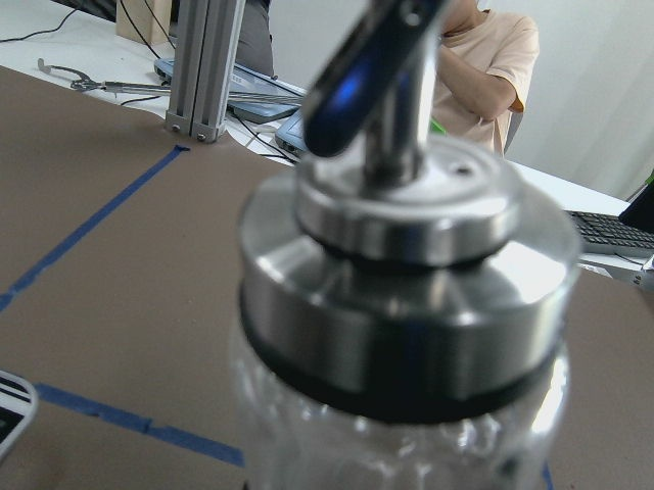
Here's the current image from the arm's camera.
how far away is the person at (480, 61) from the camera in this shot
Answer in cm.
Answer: 136.1 centimetres
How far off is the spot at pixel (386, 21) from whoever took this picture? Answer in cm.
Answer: 18.0 centimetres
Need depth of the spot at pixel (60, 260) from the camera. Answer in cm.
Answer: 36.4 centimetres
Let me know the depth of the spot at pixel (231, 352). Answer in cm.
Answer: 33.5 centimetres
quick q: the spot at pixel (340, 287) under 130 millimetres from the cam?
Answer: no
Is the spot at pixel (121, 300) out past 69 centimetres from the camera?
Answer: no
